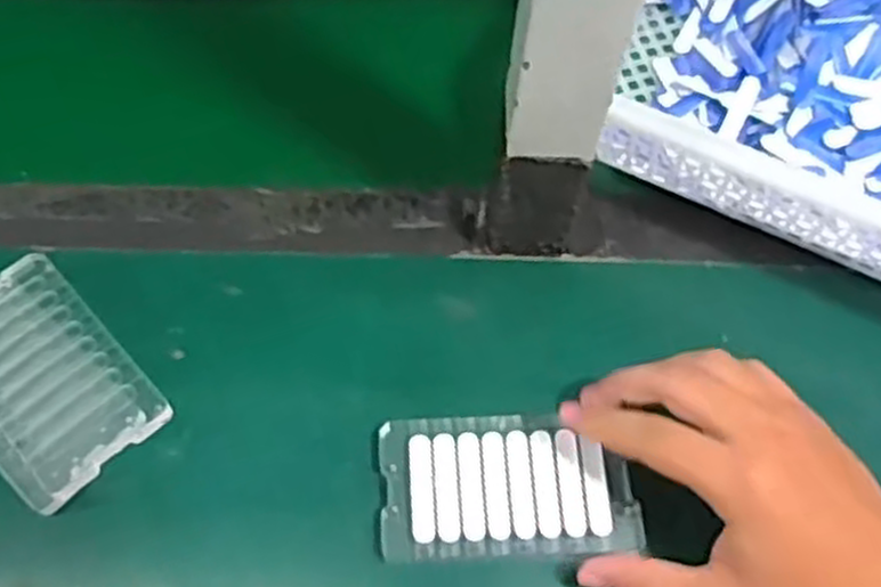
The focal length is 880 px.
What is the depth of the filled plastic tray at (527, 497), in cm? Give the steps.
Opposite edges: (378, 511), (639, 502)
Real size ≈ 12.7 cm
Apparent size = √((639 − 378)² + (511 − 502)²) = 261 px
Distance = focal length × real size / apparent size = 880 × 12.7 / 261 = 42.8 cm
